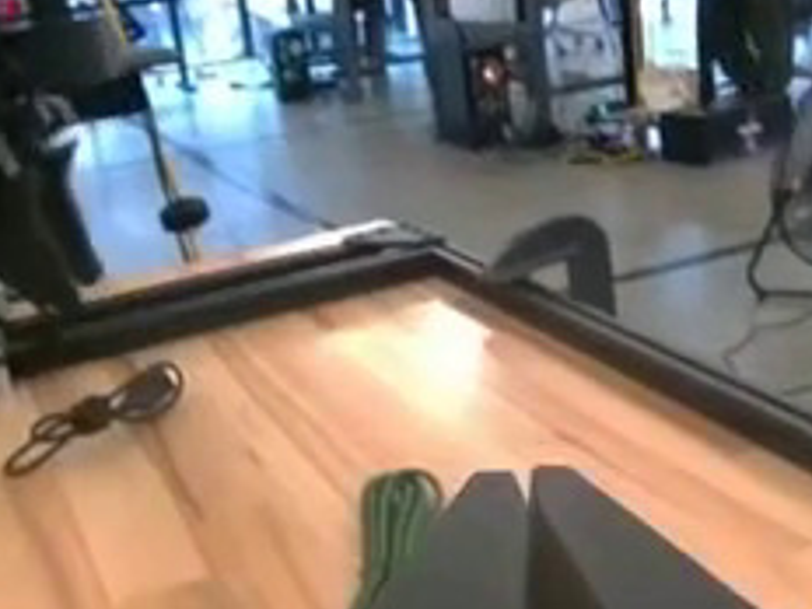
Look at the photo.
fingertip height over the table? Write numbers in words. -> twenty centimetres
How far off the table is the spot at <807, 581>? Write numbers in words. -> zero centimetres
